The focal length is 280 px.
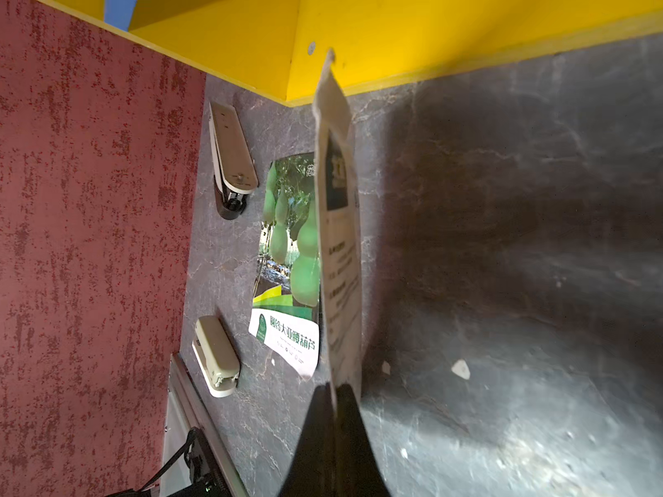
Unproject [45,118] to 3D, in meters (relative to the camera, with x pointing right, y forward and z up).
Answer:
(-0.437, 0.420, 0.186)

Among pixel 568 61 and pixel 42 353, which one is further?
pixel 42 353

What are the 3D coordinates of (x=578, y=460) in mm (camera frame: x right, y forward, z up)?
(94, 108, -75)

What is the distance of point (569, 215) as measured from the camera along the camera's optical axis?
4.36 inches

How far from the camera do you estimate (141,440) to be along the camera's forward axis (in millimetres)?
588

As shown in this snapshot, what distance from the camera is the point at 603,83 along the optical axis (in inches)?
4.09

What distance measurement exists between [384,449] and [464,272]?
11.6 cm

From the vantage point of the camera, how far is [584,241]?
107 millimetres

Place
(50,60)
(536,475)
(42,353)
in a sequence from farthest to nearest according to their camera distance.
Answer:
1. (42,353)
2. (50,60)
3. (536,475)

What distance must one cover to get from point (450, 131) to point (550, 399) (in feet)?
0.40

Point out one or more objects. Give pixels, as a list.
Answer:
- seed bag (340,241)

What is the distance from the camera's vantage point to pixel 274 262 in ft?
0.91

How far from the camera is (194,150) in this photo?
1.845ft

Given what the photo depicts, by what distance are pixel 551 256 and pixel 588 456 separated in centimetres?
7.0

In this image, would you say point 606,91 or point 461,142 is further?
point 461,142

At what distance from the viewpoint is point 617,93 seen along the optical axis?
0.332 ft

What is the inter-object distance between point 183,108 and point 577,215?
24.64 inches

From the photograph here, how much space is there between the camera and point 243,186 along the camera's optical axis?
0.996ft
